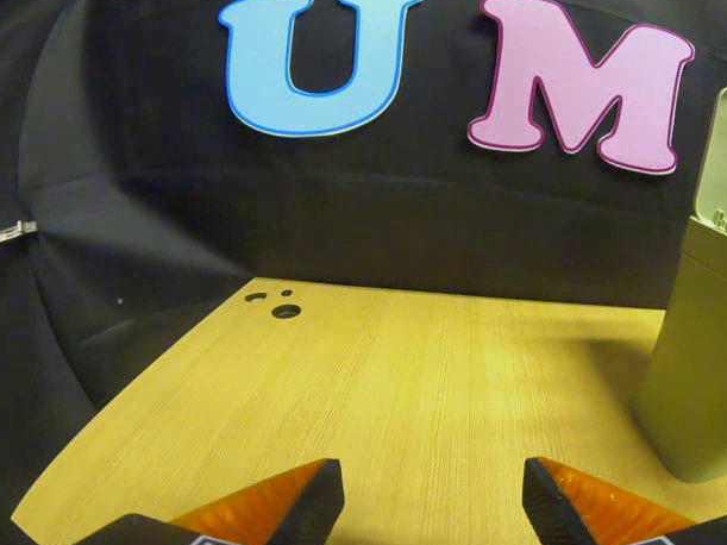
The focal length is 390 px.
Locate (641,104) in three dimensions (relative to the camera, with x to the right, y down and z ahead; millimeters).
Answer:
(421, -321, 430)

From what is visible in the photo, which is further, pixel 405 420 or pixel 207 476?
pixel 405 420

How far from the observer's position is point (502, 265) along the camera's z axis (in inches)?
24.87

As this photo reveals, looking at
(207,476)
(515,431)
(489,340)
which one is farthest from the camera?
(489,340)

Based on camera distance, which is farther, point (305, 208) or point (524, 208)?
point (305, 208)

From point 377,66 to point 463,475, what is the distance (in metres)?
0.622

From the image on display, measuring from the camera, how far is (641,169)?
18.76 inches

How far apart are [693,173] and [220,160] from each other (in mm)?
820

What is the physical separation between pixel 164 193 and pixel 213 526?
0.724m

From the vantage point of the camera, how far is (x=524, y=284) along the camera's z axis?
0.641m

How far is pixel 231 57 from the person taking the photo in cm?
52.4

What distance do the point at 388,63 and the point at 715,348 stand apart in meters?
0.592

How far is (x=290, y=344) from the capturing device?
0.568 meters

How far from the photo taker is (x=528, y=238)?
59.6cm

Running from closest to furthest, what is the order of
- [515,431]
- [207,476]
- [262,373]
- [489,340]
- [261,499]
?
1. [261,499]
2. [207,476]
3. [515,431]
4. [262,373]
5. [489,340]

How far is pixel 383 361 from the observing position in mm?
526

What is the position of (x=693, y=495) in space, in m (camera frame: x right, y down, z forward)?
(0.333, 0.266, 0.216)

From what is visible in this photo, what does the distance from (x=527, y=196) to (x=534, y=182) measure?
0.030m

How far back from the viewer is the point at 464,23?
45.3 cm

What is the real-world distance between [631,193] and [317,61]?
1.853 feet

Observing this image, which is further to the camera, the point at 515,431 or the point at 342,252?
the point at 342,252

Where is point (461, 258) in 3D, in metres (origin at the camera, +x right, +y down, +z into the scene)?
(0.168, -0.028, 0.643)

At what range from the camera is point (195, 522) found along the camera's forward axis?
0.286ft
